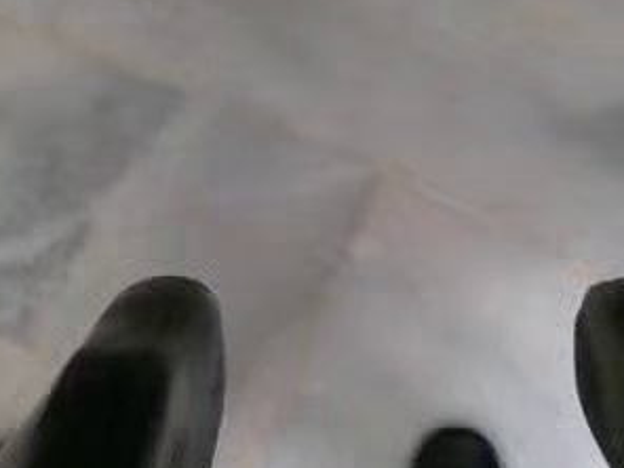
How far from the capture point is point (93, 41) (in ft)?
2.38

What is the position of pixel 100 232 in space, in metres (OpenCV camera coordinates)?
(-0.174, 0.000, 0.692)

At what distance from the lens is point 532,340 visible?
620 mm

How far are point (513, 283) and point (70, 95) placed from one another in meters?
0.40

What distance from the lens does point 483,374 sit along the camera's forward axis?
2.039ft

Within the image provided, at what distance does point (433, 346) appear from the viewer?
24.82 inches

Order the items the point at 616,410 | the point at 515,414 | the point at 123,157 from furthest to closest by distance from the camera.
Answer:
the point at 123,157, the point at 515,414, the point at 616,410

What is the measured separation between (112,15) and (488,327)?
406 millimetres

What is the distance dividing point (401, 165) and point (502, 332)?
146mm

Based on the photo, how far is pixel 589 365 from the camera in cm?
10.3

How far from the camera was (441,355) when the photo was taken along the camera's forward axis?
0.63 meters

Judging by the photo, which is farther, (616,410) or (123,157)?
(123,157)

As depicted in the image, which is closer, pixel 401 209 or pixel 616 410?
pixel 616 410

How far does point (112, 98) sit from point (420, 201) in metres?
0.27

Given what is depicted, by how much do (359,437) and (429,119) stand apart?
0.25 metres

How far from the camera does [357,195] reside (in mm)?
657

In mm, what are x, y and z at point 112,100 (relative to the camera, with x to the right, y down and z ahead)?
(-167, -111, 709)

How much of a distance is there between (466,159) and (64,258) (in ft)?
1.09

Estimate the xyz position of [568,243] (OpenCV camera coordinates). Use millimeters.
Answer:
(187, 8, 627)

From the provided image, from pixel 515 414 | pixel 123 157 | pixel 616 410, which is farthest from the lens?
pixel 123 157

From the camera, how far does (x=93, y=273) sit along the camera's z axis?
2.257 ft

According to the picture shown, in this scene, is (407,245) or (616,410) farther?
(407,245)

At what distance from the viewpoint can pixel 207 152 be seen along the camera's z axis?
68.5 cm
